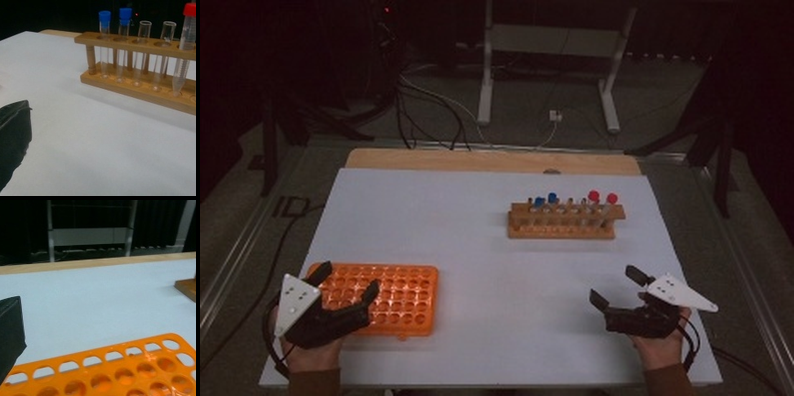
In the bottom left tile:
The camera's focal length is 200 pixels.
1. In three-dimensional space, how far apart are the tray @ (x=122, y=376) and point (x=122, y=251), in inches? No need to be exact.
~91 in
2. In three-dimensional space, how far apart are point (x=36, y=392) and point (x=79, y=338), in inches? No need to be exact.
~5 in
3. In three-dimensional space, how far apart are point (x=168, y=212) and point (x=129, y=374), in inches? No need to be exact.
~104 in
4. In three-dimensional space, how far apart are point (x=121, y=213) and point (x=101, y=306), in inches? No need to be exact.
~77 in
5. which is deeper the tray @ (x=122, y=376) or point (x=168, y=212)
Point (x=168, y=212)
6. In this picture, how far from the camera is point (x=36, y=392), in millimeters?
~154 mm
